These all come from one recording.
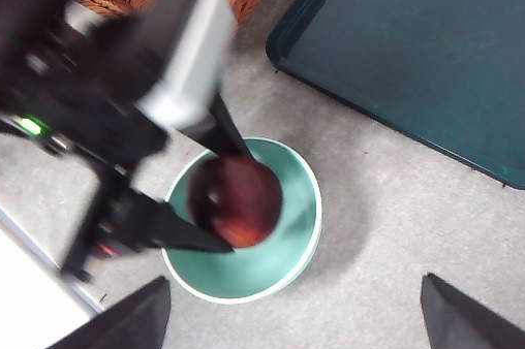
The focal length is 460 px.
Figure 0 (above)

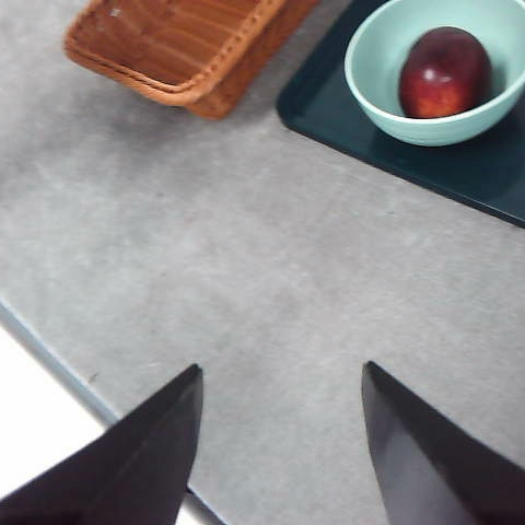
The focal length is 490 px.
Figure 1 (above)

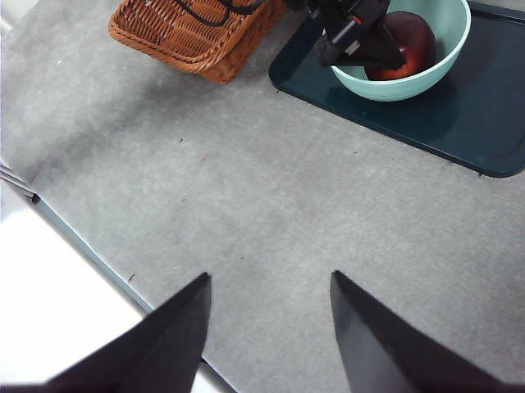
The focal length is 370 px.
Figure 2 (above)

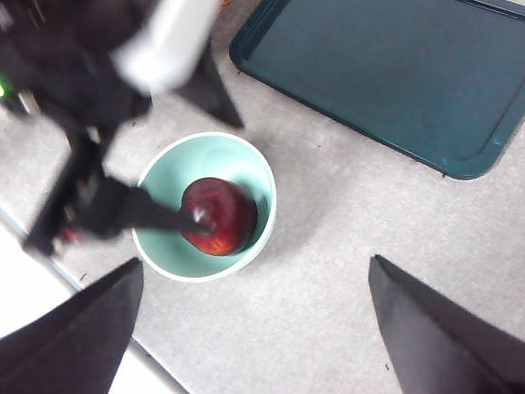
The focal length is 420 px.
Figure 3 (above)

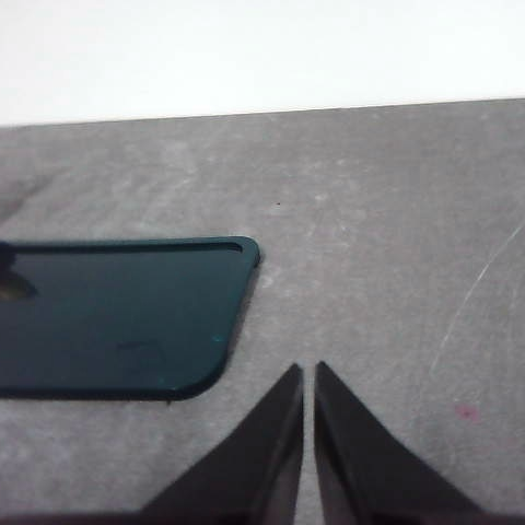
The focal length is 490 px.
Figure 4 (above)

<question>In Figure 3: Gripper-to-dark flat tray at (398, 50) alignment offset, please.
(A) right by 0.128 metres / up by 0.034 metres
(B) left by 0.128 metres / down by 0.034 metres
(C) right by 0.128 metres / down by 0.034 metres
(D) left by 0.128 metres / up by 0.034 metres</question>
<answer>A</answer>
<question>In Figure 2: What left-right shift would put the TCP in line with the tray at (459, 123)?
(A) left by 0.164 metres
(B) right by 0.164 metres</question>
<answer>B</answer>
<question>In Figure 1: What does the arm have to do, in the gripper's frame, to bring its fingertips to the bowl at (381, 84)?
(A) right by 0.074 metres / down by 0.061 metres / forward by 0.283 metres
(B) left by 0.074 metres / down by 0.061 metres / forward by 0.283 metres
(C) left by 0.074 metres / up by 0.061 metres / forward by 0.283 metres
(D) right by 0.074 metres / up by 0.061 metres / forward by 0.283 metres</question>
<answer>D</answer>
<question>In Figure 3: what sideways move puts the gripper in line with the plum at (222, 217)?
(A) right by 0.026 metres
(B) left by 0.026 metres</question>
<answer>B</answer>
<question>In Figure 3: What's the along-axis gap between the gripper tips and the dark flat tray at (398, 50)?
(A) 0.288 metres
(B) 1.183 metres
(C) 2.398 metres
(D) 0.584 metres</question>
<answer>A</answer>
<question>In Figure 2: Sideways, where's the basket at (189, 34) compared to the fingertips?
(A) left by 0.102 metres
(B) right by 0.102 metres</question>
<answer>A</answer>
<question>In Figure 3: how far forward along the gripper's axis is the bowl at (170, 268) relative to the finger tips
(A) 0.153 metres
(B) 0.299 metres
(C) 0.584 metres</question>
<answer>A</answer>
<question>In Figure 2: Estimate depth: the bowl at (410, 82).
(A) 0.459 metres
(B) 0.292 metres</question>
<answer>B</answer>
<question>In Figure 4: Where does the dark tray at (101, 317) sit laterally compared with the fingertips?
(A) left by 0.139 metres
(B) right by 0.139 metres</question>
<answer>A</answer>
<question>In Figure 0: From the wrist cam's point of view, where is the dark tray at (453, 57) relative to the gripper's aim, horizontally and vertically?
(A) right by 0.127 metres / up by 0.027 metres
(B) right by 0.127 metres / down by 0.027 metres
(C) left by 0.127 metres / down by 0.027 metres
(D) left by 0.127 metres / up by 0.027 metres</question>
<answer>A</answer>
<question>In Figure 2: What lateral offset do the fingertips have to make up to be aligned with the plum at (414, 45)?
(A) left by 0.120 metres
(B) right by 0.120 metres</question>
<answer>B</answer>
